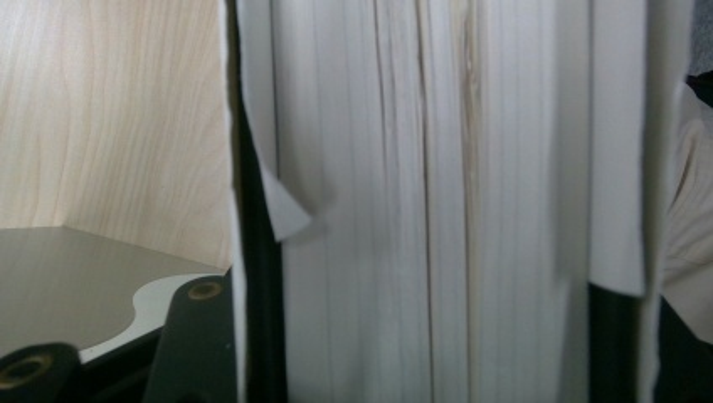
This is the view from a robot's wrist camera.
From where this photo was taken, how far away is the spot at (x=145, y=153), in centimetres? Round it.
25 cm
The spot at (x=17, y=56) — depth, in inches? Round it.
10 in
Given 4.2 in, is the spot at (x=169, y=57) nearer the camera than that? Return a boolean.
false
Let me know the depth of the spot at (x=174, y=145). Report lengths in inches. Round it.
10 in
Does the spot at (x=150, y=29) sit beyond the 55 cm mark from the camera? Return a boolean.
false
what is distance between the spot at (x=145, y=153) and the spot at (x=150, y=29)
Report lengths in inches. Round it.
3 in
